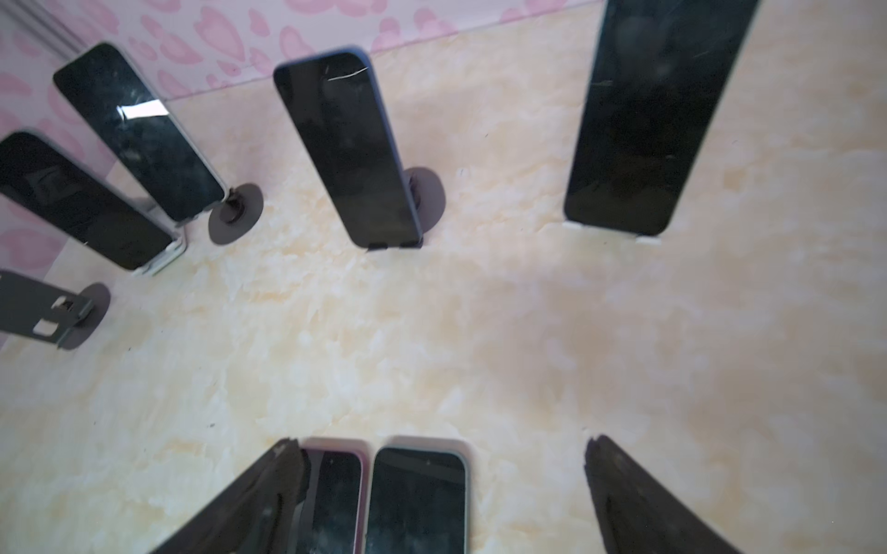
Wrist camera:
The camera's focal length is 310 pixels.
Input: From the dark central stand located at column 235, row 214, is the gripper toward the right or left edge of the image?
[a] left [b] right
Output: [b]
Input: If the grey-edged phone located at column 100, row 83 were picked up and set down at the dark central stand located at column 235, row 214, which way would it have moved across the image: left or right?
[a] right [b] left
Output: [a]
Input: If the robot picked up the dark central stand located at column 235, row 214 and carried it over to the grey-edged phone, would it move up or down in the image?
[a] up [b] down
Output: [a]
